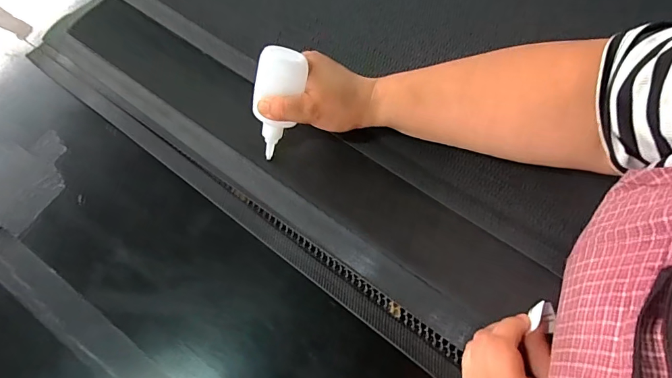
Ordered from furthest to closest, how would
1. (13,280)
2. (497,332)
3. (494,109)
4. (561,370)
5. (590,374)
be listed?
(13,280) → (494,109) → (497,332) → (561,370) → (590,374)

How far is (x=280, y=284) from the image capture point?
433mm

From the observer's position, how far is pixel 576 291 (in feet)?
0.867

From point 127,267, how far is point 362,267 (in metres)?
0.255

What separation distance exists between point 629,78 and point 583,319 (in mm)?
178

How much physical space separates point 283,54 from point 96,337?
1.126 ft

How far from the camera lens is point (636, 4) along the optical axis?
1.555ft

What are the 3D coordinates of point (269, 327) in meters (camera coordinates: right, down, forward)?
(-0.067, 0.140, 0.412)

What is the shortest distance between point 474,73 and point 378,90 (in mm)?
86

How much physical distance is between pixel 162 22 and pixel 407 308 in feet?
1.557

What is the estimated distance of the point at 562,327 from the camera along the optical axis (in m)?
0.268

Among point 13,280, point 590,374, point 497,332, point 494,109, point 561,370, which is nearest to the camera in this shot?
point 590,374

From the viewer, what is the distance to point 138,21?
54.7 centimetres

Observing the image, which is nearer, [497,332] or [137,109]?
[497,332]

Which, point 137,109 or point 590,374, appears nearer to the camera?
point 590,374

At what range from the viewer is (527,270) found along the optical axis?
38.6cm

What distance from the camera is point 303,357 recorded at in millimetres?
398

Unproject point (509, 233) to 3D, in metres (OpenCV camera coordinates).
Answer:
(0.169, 0.043, 0.399)

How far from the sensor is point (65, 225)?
1.543 ft

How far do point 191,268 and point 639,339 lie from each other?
38.8 cm

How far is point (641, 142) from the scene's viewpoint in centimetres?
29.5

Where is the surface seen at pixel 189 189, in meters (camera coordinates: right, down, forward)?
(-0.170, 0.000, 0.474)
